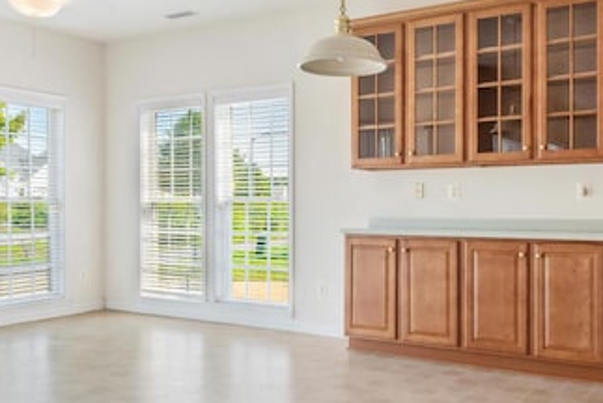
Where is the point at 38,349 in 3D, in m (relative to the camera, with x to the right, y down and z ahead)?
(-2.08, 1.19, 5.15)

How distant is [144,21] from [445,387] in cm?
458

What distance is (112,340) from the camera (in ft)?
17.9

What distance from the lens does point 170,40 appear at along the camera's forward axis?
6702 millimetres

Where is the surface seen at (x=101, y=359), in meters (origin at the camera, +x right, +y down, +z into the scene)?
(-1.48, 1.19, 4.80)

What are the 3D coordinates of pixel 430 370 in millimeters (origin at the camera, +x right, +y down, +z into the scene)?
(911, 1188, 4252)

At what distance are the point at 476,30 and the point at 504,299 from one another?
6.49 ft

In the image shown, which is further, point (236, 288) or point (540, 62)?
point (236, 288)

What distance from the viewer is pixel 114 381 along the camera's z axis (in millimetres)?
4174

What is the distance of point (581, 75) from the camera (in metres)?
4.05

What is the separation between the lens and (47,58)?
6.69 m

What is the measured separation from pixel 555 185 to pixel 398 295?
4.71ft

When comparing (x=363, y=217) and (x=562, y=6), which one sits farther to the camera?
(x=363, y=217)

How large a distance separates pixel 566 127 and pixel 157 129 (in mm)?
4335

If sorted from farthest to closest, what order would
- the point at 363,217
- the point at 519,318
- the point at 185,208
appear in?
the point at 185,208, the point at 363,217, the point at 519,318

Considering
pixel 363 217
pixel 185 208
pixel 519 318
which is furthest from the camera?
pixel 185 208

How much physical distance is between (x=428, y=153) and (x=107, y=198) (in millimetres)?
4072

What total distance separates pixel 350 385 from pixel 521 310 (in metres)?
1.27

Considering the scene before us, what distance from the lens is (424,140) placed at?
470 cm

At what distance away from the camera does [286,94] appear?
581cm

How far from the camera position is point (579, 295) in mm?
3861

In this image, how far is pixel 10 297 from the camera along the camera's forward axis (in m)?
6.35

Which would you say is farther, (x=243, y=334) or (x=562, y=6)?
(x=243, y=334)
